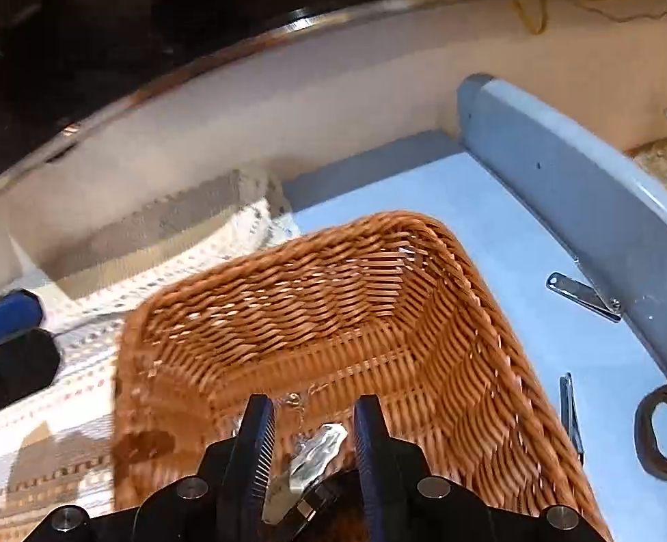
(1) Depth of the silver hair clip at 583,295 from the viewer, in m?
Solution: 0.238
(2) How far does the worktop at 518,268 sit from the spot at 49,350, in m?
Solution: 0.270
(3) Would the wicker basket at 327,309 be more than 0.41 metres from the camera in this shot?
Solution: No.
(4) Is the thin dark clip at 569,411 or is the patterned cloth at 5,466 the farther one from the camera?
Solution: patterned cloth
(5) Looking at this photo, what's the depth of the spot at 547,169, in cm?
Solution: 26.3
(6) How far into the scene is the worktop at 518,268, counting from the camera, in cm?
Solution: 27.0
